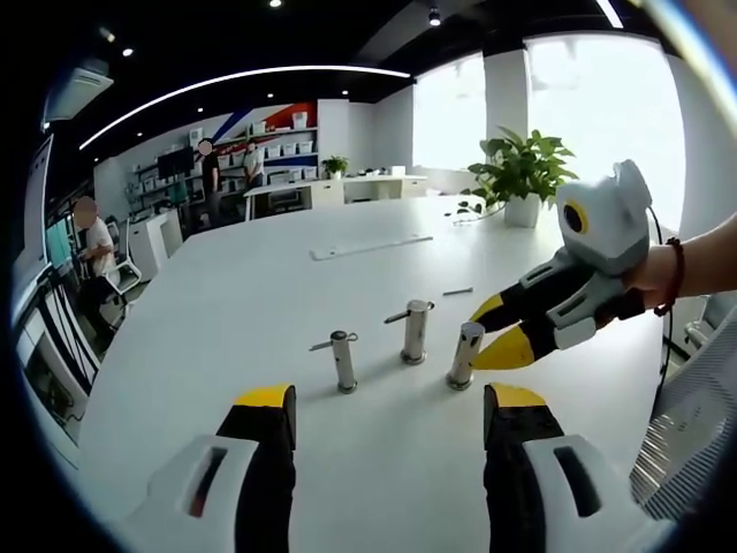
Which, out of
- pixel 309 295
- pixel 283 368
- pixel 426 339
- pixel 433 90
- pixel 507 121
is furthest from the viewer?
pixel 433 90

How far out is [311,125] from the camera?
445.3cm

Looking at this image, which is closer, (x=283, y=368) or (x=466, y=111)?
(x=283, y=368)

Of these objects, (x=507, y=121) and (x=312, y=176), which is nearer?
(x=507, y=121)

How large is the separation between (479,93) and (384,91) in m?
2.801

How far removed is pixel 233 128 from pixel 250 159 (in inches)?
46.04

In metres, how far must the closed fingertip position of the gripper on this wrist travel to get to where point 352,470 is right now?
0.083

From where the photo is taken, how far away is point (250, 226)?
2.597 ft

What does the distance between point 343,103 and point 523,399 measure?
6118 millimetres

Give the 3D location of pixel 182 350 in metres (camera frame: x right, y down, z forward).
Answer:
(-0.262, 0.090, 0.226)

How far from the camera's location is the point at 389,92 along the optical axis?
13.748ft

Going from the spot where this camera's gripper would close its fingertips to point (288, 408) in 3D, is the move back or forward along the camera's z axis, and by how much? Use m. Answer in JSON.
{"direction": "back", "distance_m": 0.025}

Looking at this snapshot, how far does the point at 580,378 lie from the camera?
0.187m

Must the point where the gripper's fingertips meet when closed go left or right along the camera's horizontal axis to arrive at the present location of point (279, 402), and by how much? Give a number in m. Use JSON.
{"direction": "left", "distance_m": 0.047}

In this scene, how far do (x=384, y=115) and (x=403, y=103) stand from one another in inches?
32.05

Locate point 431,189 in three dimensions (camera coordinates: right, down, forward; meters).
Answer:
(0.794, -1.556, 3.910)

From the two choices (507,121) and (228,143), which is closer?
(507,121)

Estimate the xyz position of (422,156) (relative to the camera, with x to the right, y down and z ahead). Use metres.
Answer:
(0.674, -2.246, 3.961)

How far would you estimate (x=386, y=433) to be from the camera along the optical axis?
165 millimetres

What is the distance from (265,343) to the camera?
0.256m

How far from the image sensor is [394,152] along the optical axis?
465.6 cm

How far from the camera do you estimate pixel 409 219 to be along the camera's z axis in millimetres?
779

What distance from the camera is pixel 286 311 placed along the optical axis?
316 millimetres

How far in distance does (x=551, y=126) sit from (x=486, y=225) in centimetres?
222.5

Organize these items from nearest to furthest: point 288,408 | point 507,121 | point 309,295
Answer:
point 288,408
point 309,295
point 507,121

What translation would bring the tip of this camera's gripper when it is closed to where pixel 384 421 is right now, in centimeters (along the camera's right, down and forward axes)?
(-0.4, 5.5, 6.0)

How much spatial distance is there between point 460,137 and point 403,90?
6.551ft
